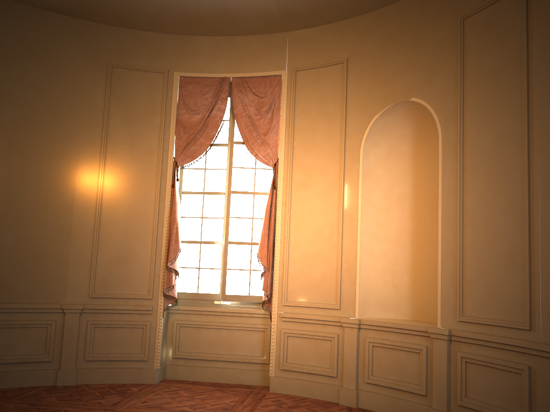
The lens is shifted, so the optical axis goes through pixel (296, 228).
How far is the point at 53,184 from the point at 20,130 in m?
0.68

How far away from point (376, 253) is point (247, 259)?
1578 mm

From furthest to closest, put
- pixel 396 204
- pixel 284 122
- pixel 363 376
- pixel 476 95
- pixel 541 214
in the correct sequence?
pixel 284 122, pixel 396 204, pixel 363 376, pixel 476 95, pixel 541 214

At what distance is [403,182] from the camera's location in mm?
5270

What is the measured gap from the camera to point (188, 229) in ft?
19.6

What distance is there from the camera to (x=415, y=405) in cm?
442

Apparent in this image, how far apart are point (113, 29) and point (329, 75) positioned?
2.71m

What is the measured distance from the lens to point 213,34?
593 cm

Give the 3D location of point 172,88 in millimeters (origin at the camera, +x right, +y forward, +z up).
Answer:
(-1538, 5891, 1724)

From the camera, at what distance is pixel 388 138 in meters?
5.28

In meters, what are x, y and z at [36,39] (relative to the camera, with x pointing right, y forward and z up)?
(-2.98, 5.44, 2.15)

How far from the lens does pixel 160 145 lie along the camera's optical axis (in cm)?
579

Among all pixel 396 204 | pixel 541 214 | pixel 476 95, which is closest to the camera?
pixel 541 214

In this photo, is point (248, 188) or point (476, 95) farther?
point (248, 188)

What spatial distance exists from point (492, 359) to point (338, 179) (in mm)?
2435

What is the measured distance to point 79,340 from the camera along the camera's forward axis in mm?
5403

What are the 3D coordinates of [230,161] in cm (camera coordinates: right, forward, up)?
(-82, 585, 82)

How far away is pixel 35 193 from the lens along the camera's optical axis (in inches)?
210

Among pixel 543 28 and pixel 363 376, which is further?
pixel 363 376

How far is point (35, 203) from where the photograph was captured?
5327 millimetres

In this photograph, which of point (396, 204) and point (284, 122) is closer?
point (396, 204)

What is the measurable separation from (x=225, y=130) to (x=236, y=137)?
8.9 inches

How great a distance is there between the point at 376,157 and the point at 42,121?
3805mm
